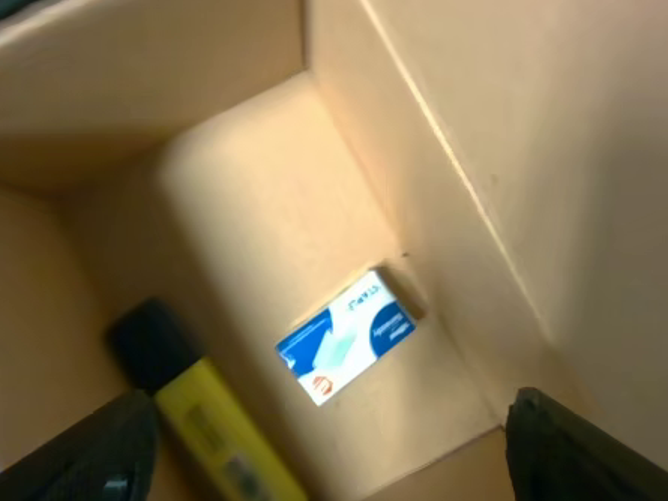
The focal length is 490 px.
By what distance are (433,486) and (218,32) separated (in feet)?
0.608

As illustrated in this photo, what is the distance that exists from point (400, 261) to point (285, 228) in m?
0.052

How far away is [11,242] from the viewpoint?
168 millimetres

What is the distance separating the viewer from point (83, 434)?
7.3cm

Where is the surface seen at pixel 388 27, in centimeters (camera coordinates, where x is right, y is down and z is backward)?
(1.3, -5.6, -12.2)

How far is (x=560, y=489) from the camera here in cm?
7.6

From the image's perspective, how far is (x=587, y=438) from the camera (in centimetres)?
7.1

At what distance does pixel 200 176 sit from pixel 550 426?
17.6 cm

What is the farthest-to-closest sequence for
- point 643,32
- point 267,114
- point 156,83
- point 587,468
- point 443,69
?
point 267,114, point 156,83, point 643,32, point 443,69, point 587,468

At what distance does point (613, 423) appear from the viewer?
0.120 metres

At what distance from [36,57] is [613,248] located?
160 millimetres

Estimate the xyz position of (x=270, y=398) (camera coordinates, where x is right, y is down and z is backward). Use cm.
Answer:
(-2.7, 6.4, -21.1)

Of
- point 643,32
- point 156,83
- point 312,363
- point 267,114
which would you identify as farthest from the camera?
point 267,114

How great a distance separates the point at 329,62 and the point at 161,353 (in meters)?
0.133

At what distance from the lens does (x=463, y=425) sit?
8.43 inches

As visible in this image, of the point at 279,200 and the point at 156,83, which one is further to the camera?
the point at 279,200

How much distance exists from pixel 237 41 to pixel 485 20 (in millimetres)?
82

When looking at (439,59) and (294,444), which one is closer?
(439,59)

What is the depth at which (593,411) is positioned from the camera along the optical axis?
0.120m

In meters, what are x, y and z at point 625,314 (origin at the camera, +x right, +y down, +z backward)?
(0.076, 0.017, -0.126)

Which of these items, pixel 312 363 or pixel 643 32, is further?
pixel 312 363

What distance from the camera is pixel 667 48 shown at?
144 mm

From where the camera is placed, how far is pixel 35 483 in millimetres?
60
